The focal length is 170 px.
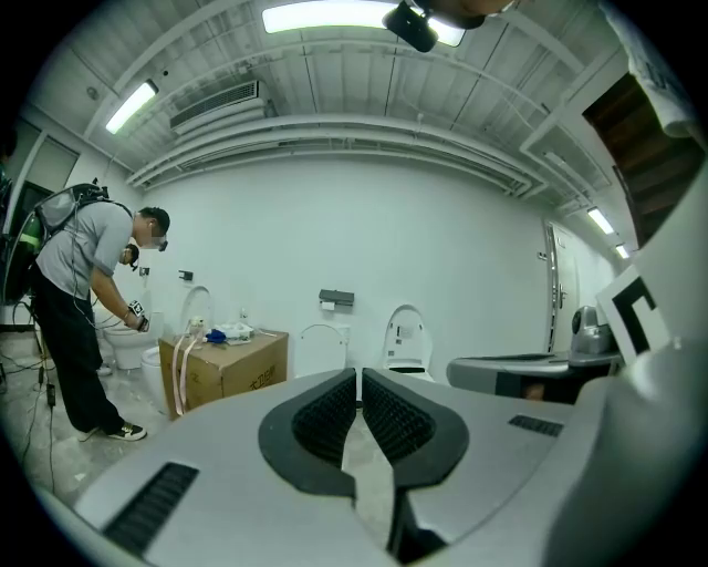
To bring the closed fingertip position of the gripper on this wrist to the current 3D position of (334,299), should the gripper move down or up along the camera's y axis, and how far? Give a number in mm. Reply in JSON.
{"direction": "down", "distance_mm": 69}

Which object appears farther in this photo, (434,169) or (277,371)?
(434,169)

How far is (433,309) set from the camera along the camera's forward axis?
140.8cm

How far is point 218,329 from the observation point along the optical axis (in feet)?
3.198

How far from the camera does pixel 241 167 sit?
153.2 cm

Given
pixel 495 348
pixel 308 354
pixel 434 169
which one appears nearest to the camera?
pixel 308 354

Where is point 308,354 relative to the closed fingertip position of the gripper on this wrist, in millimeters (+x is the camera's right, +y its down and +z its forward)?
(-339, 434, 970)

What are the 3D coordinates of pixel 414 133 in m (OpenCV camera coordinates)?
(0.536, -1.393, 1.181)

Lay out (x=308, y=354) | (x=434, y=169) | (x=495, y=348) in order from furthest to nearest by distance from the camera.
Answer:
(x=434, y=169), (x=495, y=348), (x=308, y=354)

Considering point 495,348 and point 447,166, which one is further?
point 447,166

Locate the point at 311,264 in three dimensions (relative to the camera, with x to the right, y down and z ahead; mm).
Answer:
(-391, -178, 1428)

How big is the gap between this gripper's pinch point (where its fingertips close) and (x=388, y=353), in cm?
125.2

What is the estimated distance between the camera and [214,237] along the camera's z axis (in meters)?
1.452

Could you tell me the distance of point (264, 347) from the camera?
985 mm

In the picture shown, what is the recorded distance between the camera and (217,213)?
4.844 feet

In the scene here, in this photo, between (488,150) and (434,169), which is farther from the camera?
(434,169)

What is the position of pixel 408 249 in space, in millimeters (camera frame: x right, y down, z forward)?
(475, -313, 1450)

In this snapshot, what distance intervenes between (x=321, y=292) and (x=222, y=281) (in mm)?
1048

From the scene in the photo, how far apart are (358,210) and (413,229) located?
533mm

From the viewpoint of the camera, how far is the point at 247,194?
1490 millimetres

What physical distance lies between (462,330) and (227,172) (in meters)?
3.183

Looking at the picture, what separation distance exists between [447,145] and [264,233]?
1959 mm

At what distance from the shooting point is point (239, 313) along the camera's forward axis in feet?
4.250

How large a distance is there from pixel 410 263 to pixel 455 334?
2.604 ft

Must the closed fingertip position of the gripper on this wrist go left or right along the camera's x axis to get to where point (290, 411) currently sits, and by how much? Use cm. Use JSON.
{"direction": "left", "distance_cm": 3.5}

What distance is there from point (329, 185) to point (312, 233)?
529 mm

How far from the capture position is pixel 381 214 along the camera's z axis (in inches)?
58.01
